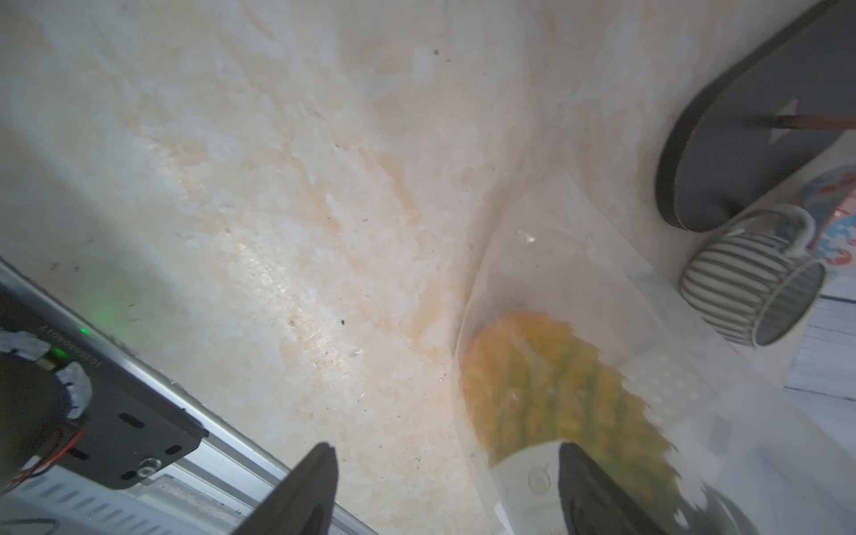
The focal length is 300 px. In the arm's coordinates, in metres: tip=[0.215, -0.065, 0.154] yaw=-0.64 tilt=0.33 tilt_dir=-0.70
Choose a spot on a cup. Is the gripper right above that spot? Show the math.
Cup: pixel (753, 279)
Going straight down, the gripper lands at: (370, 261)
Gap right in the picture ≈ 0.325 m
Gap up in the picture ≈ -0.036 m
Picture right, in the arm's axes = (cos(yaw), sin(yaw)) = (cos(-0.64), sin(-0.64)) = (0.802, -0.597)
Picture up, in the arm's axes = (-sin(yaw), cos(yaw)) = (0.597, 0.802)
Move = gap right × picture right + gap up × picture up = 0.325 × (0.802, -0.597) + (-0.036) × (0.597, 0.802) = (0.239, -0.223) m
New position = tip + move = (0.215, -0.065) + (0.239, -0.223) = (0.454, -0.288) m
Distance to move = √(0.239² + (-0.223)²) = 0.327 m
Lined up (within 0.02 m)? 0.327 ≥ 0.02, so no
